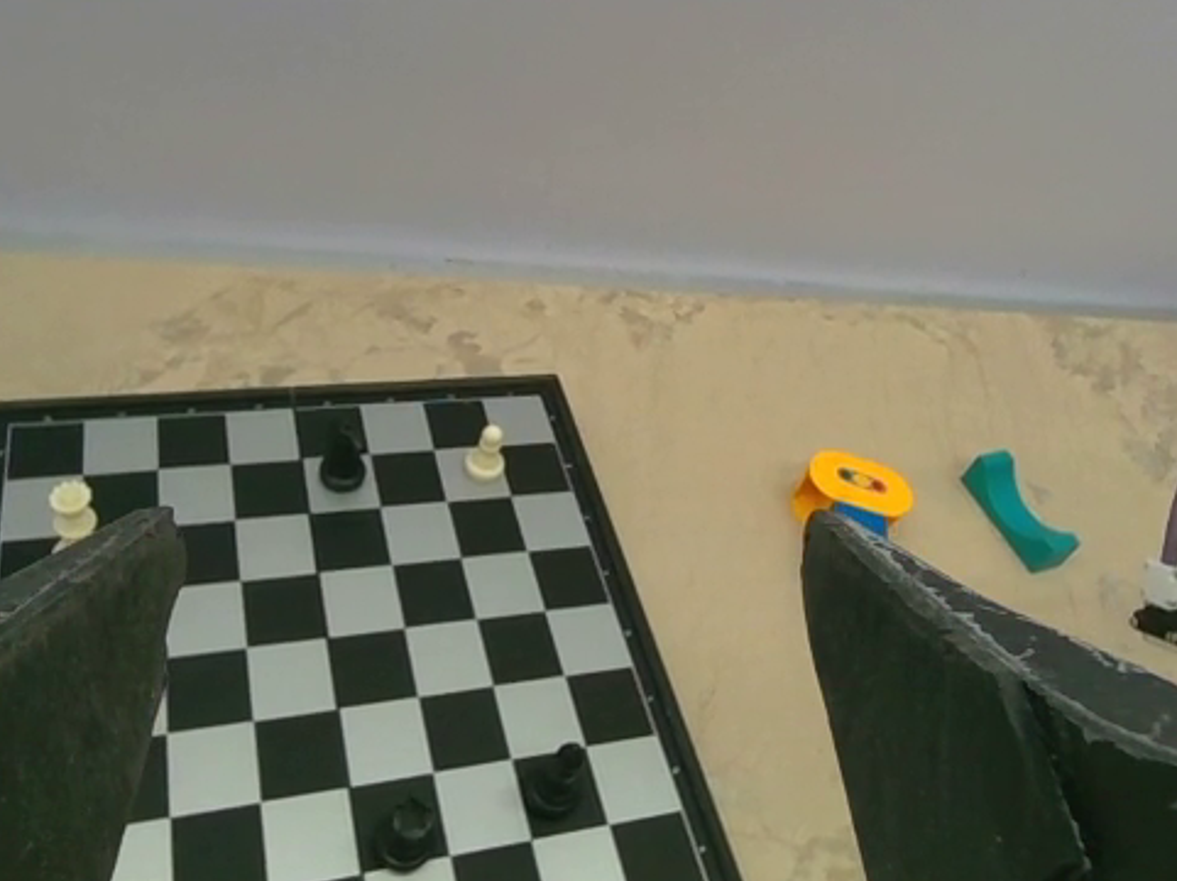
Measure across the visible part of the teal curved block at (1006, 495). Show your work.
Physical span ~ 7.9 cm
Edges: (977, 458), (1060, 564)
Apparent span = sqrt((1060 - 977)**2 + (564 - 458)**2) = 135 px
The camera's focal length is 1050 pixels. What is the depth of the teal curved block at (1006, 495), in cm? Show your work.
Distance from the camera = focal length * physical span / apparent span = 1050 * 7.9 / 135 = 61.4 cm
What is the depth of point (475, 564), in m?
0.530
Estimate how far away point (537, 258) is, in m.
0.746
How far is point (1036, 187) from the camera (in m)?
0.781
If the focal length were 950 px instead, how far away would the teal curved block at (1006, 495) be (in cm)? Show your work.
Distance from the camera = focal length * physical span / apparent span = 950 * 7.9 / 135 = 55.6 cm
